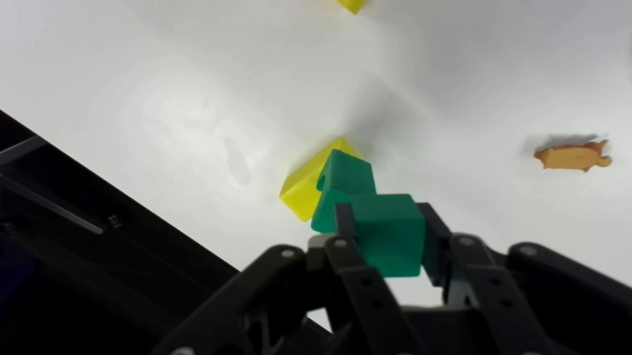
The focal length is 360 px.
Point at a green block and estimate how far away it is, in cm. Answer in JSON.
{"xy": [389, 218], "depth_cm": 15.0}
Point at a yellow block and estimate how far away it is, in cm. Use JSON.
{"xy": [299, 195], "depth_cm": 26.2}
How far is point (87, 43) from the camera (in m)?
0.254
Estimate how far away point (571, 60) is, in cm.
23.9
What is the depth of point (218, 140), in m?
0.280
